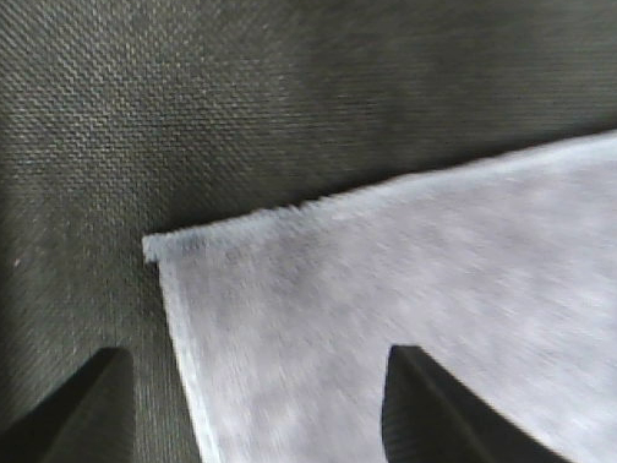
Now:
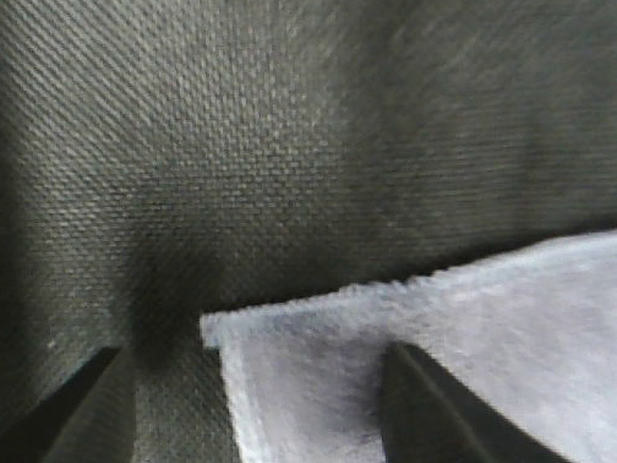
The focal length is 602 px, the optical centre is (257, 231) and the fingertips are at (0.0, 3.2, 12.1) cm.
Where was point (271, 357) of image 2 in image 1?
[199, 267]
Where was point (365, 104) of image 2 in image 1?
[272, 70]
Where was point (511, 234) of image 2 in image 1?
[377, 171]
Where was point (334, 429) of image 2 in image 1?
[246, 322]
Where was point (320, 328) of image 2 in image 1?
[236, 244]
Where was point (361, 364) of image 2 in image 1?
[267, 271]
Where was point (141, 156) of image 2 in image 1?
[94, 107]
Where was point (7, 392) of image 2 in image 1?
out of view
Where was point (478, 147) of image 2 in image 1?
[353, 105]
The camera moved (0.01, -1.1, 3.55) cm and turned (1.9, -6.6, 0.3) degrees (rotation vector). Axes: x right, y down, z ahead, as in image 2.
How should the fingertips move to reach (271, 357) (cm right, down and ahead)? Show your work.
Match in image 1: (199, 267)
Lens distortion: small
Corrected for the turn = (199, 267) rotated by (-1.9, 6.6, -0.3) degrees = (269, 287)
Shift in y = 287 - 357 = -70 px
Pixels from centre = 287 - 231 = 56 px
Depth = (focal length * move down - pixels from centre * move ahead) / shift = (602 * (-1.1) - 56 * 3.55) / (-70) = (-662.2 - 198.8) / (-70) = -861 / (-70) = 12.3 cm
Right of the camera = (x - centre x) * depth / focal length = (271 - 257) * 12.3 / 602 = 0.3 cm
Down from the camera = (y - centre y) * depth / focal length = (357 - 231) * 12.3 / 602 = 2.6 cm
Offset = (right, down, depth) - fingertips = (0.3, 2.6, 12.3) - (0.0, 3.2, 12.1) = (0.3, -0.6, 0.2) cm
Is that point where the fingertips would close? yes
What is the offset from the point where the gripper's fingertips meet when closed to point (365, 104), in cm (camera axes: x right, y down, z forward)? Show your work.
Match in image 1: (272, 70)
Lens distortion: small
Corrected for the turn = (272, 70) rotated by (-1.9, 6.6, -0.3) degrees = (341, 90)
Shift in x = 341 - 365 = -24 px
Pixels from centre = 341 - 257 = 84 px
Depth = (focal length * move right - pixels from centre * move ahead) / shift = (602 * 0.01 - 84 * 3.55) / (-24) = (6.02 - 298.2) / (-24) = -292.18 / (-24) = 12.2 cm
Right of the camera = (x - centre x) * depth / focal length = (365 - 257) * 12.2 / 602 = 2.2 cm
Down from the camera = (y - centre y) * depth / focal length = (104 - 231) * 12.2 / 602 = -2.6 cm
Offset = (right, down, depth) - fingertips = (2.2, -2.6, 12.2) - (0.0, 3.2, 12.1) = (2.2, -5.8, 0.1) cm
Is that point where the fingertips would close? no
